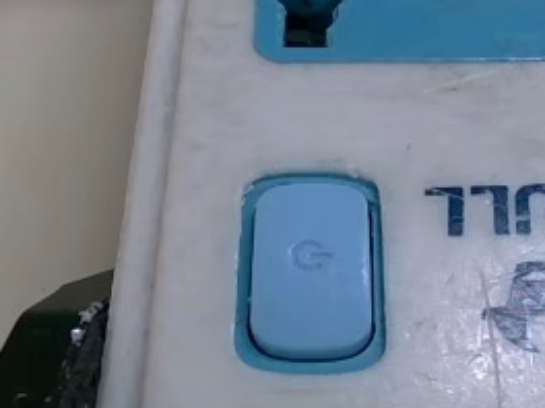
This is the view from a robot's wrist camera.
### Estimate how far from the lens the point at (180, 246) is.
~7.4 centimeters.

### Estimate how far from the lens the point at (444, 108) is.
~8.1 centimeters.

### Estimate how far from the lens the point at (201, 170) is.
~7.9 centimeters.

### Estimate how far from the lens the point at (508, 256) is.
~7.3 centimeters.

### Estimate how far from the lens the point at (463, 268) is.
~7.2 centimeters.

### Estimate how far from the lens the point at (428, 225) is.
~7.5 centimeters.

